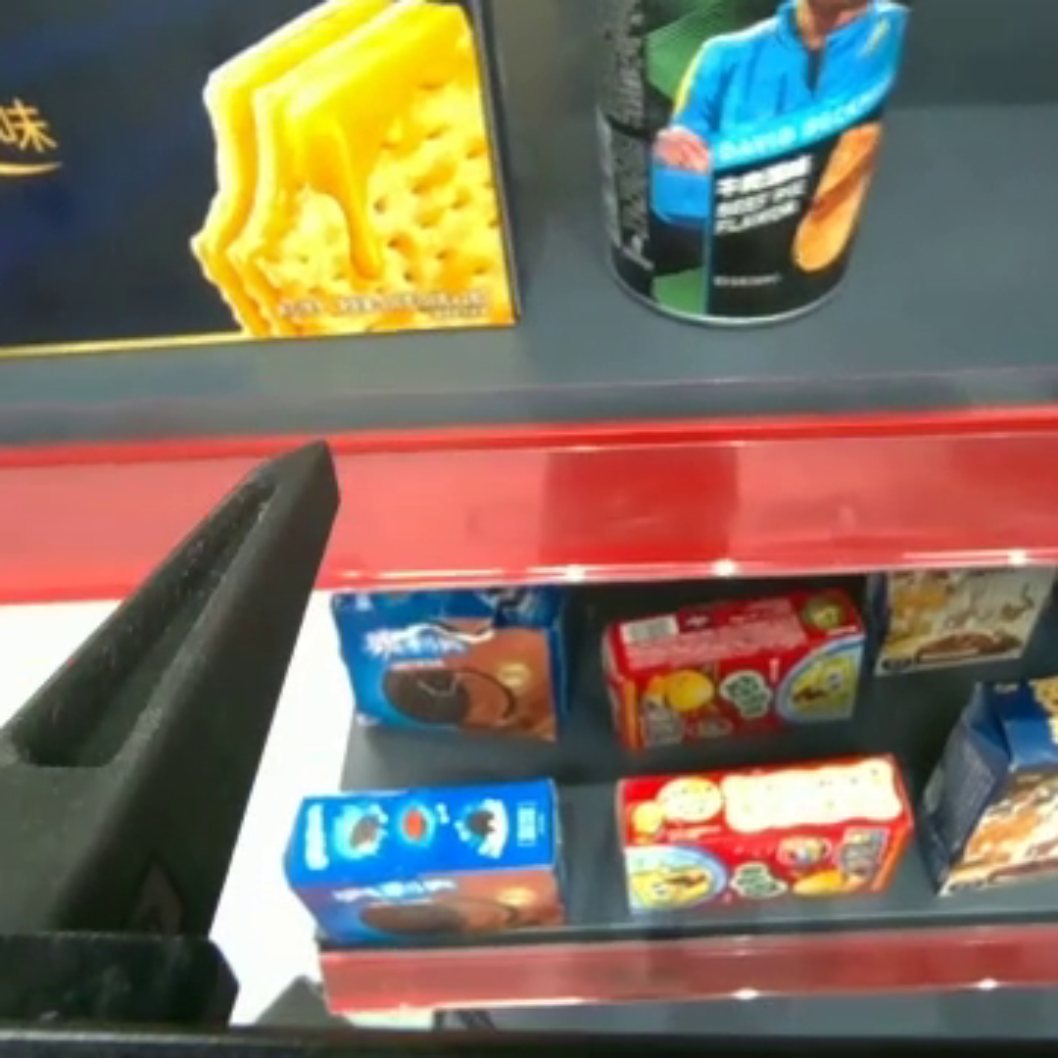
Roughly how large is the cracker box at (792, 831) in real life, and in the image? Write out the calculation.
Actual size: about 14.1 cm
Edge pixels: (624, 847), (908, 821)
Size in the image = sqrt((908 - 624)^2 + (847 - 821)^2) = 285 px
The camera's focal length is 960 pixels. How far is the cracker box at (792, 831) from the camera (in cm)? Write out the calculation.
Depth = focal length * actual size / size in the image = 960 * 14.1 / 285 = 47.5 cm
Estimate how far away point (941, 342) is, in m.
0.24
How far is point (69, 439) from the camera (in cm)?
23.1
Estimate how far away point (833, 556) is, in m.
0.24
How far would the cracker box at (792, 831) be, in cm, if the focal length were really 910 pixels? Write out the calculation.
Depth = focal length * actual size / size in the image = 910 * 14.1 / 285 = 45.0 cm
